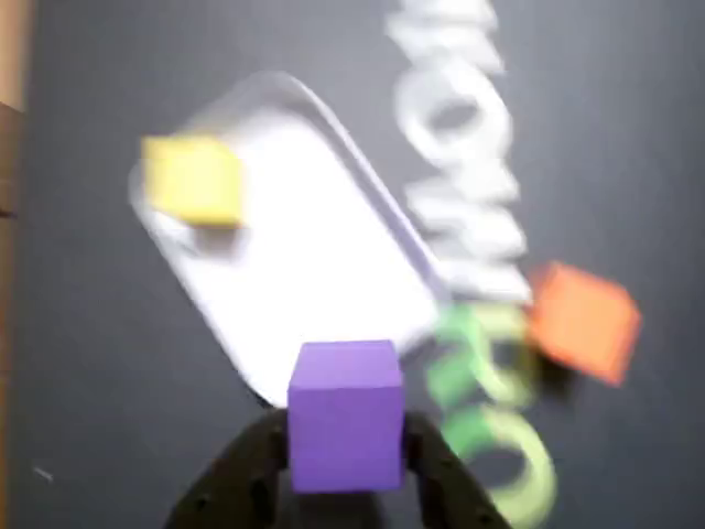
Q: Estimate the distance from the camera to the point at (664,227). [centimeters]
A: ~15.6 cm
Q: How far back from the lens is the point at (455,41) (centimeters)?
A: ~16.7 cm
Q: Distance, the point at (28,464) to the point at (455,41) (centimeters)?
A: ~25.1 cm
